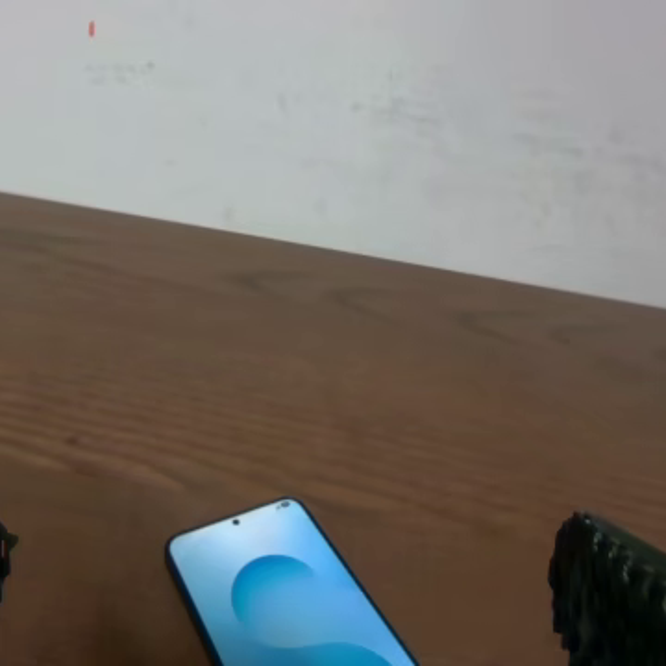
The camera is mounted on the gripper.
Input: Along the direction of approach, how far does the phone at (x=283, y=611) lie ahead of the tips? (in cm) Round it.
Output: 11 cm
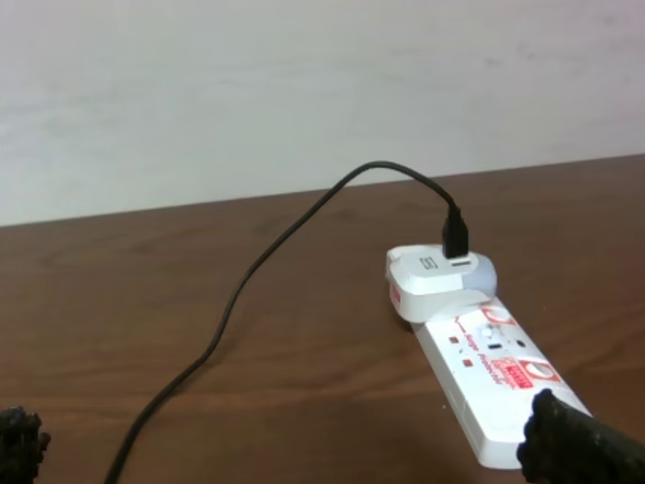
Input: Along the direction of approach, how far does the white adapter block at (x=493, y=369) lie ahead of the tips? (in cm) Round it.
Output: 17 cm
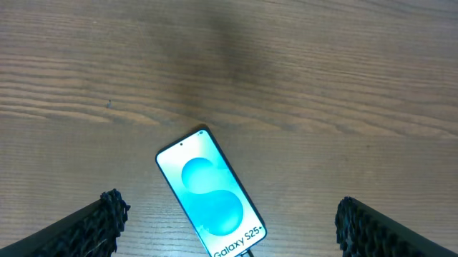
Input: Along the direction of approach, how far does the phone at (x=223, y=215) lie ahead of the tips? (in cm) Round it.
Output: 14 cm
